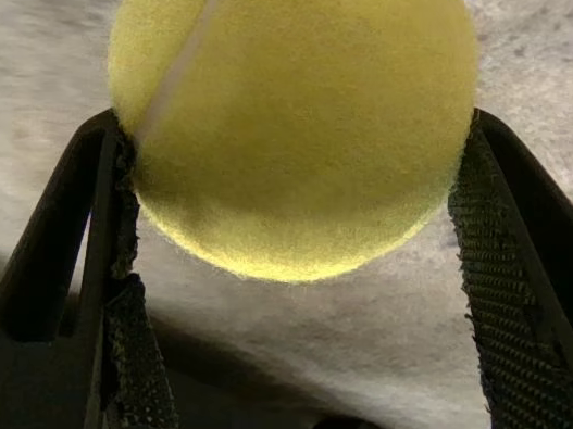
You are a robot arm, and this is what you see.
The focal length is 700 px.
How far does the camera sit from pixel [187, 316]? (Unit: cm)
53.4
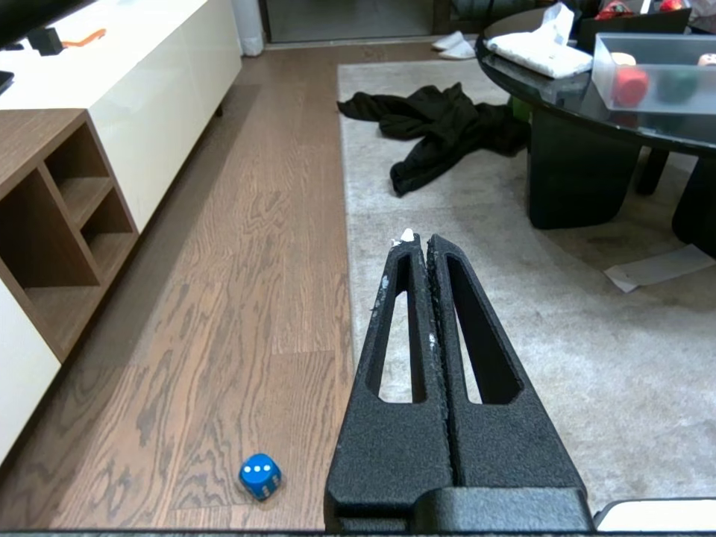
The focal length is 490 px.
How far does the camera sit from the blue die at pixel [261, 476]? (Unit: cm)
72.7
